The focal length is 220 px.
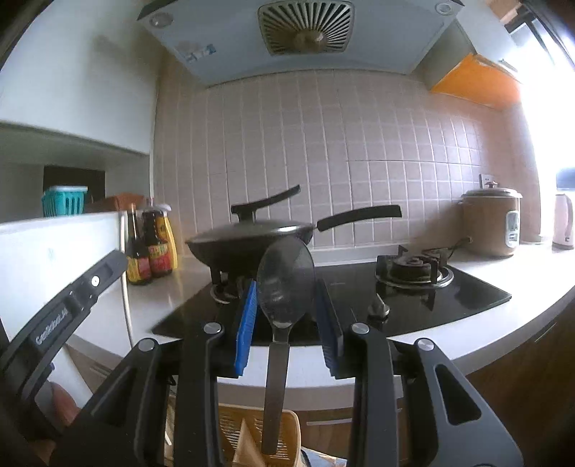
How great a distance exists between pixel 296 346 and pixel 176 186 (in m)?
0.774

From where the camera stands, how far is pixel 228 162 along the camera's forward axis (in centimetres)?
77.9

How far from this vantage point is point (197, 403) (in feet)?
0.141

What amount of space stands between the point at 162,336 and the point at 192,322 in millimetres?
69

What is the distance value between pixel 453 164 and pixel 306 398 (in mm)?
963

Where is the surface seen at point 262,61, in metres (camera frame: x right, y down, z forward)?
(-0.094, -0.666, 0.659)

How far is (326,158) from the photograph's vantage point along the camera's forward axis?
0.748 m

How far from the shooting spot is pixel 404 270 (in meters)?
0.472

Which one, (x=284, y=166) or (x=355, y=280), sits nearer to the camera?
(x=355, y=280)

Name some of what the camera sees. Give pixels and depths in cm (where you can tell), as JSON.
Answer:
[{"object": "beige basket", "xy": [248, 431]}, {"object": "lidded black wok", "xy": [252, 236], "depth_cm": 39.2}, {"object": "rice cooker", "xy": [492, 222]}, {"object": "dark spoon", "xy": [286, 280], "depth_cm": 12.8}, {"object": "black glass hob", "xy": [467, 298]}]

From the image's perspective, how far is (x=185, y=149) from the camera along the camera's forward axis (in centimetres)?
78.5

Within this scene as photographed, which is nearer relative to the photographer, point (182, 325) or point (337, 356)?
point (337, 356)

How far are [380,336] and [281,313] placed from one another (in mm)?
64

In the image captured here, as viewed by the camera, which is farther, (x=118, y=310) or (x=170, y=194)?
(x=170, y=194)

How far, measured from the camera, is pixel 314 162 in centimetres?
75.4

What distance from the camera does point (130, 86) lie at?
1.860 feet

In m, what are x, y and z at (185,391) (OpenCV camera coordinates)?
(-0.029, 0.045, 0.046)

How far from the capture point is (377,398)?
0.044 meters
